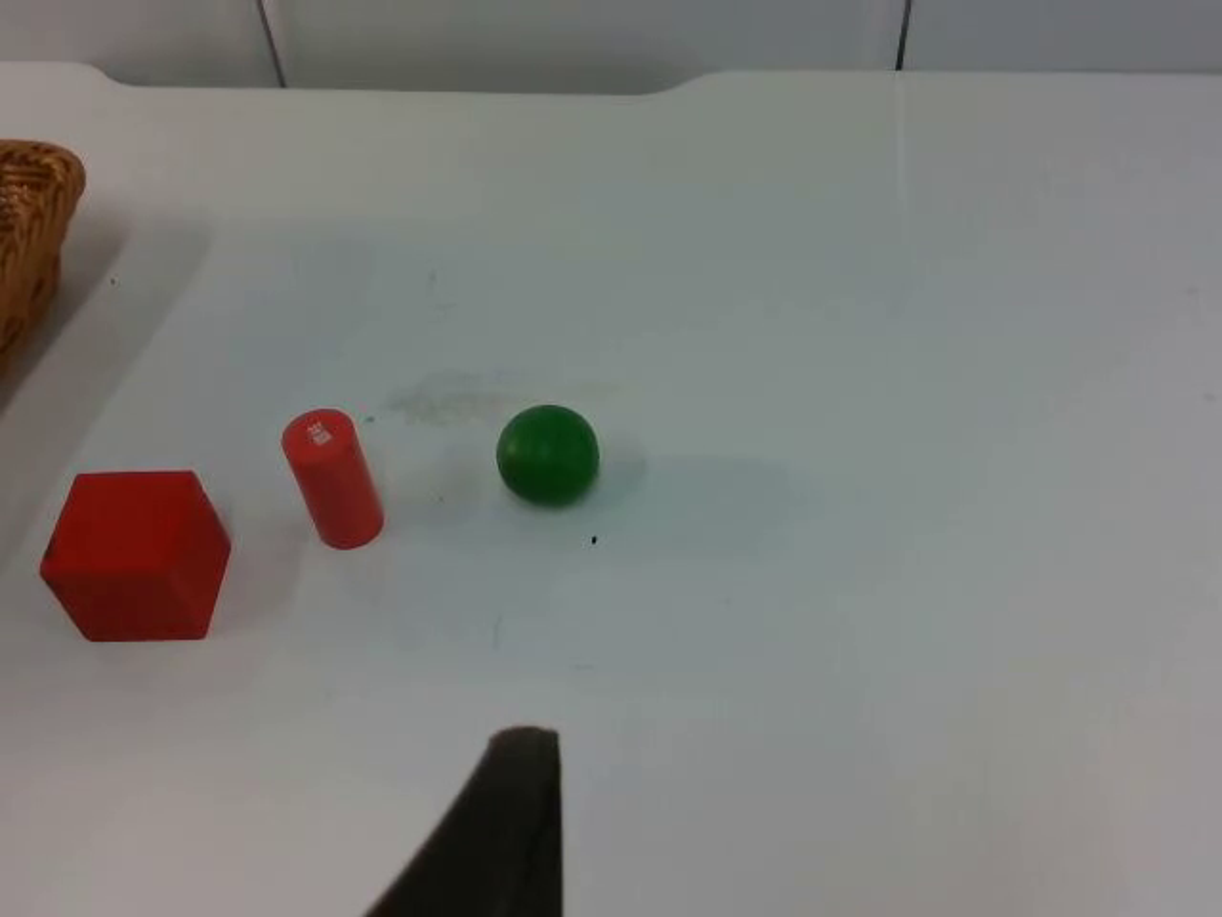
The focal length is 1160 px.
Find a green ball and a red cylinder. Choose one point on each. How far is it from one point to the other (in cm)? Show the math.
Green ball: at (548, 444), depth: about 49.4 cm
Red cylinder: at (319, 440), depth: about 46.6 cm
Difference in the image plane: about 9.0 cm
Depth difference = 49.4 - 46.6 = 2.8 cm
Distance = sqrt(difference in the image plane^2 + depth difference^2) = sqrt(9.0^2 + 2.8^2) = 9.4 cm
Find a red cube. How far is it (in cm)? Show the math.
Location: (138, 553)
Opposite edges: (44, 555), (228, 555)
Size in pixels = 228 - 44 = 184 px
Physical size: about 7.2 cm
Depth = focal length * physical size / size in pixels = 1160 * 7.2 / 184 = 45.4 cm
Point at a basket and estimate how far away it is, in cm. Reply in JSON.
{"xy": [41, 172], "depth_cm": 58.8}
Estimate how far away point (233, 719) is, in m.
0.453
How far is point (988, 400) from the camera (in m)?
0.548
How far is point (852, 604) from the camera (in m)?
0.475
